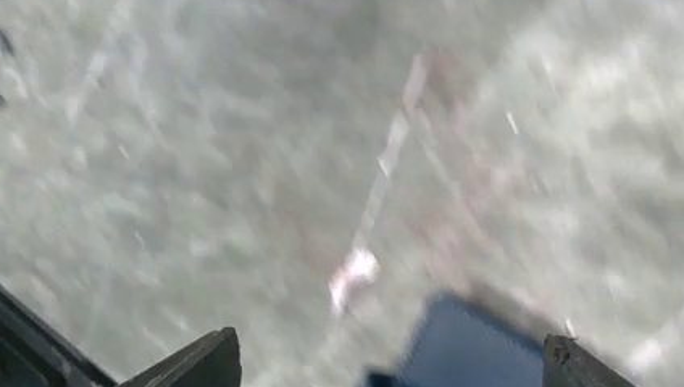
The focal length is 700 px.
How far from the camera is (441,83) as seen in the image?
0.266 meters

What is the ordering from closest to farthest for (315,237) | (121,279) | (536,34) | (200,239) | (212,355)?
(212,355) < (536,34) < (315,237) < (200,239) < (121,279)

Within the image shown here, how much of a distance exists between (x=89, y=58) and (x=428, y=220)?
21.6cm

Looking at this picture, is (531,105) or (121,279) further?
(121,279)

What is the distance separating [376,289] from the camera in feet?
0.931

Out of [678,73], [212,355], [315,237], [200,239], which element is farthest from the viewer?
[200,239]

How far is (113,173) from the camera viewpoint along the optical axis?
0.378m

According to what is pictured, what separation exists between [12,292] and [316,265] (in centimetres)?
23.1

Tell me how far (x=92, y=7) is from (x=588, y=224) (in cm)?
28.0

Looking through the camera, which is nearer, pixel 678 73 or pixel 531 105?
pixel 678 73

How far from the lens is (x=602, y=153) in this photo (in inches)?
9.07

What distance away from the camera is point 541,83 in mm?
243

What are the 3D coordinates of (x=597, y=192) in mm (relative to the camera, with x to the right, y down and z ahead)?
(87, 0, 231)

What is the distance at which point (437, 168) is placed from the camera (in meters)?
0.267

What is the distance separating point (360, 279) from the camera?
11.35 inches

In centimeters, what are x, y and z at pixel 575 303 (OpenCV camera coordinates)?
(8.2, 3.8, 23.6)

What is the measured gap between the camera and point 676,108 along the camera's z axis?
217 mm

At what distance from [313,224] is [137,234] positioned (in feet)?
0.370

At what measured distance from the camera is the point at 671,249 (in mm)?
217

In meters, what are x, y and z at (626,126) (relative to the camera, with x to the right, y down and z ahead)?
(0.094, -0.022, 0.226)

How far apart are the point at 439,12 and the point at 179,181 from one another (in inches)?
6.06

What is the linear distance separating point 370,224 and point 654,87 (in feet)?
0.392

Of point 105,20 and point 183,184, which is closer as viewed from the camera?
point 183,184
